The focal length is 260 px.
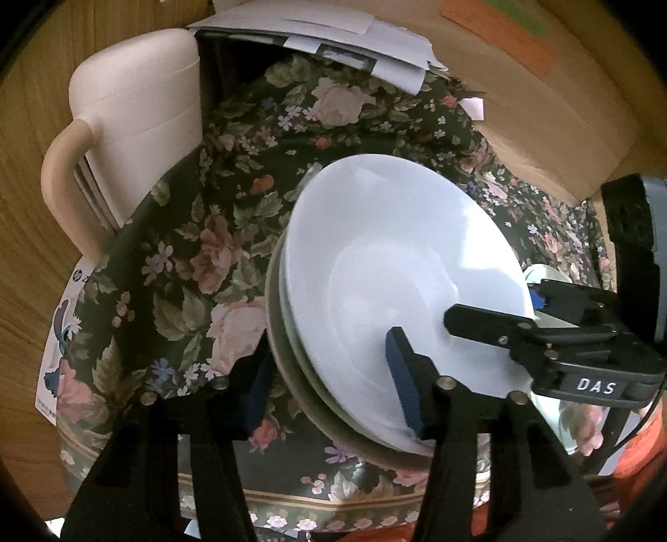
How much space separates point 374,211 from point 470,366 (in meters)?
0.104

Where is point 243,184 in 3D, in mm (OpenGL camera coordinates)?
(-78, 73, -203)

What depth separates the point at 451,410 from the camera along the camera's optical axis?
0.199ft

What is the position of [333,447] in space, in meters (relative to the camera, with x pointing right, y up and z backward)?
(0.000, -0.101, -0.119)

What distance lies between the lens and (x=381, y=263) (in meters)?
0.141

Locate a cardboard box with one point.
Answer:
[550,104]

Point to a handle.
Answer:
(64,179)

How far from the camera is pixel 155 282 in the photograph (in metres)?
0.122

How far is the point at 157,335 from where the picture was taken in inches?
5.01

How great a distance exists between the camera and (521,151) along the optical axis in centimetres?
34.8

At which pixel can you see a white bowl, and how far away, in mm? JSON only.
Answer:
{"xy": [399, 267], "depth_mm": 145}

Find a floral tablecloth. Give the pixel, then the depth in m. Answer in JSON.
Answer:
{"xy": [200, 259], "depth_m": 0.156}

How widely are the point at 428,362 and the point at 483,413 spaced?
0.030 metres

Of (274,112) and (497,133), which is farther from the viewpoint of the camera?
(497,133)

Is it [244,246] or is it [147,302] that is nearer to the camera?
[147,302]

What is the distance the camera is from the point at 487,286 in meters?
0.141

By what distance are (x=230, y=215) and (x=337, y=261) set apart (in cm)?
10.9

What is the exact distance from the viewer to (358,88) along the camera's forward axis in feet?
0.647

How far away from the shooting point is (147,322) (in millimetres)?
117

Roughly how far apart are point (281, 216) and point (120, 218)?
0.120 m

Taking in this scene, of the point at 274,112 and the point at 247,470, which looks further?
the point at 274,112
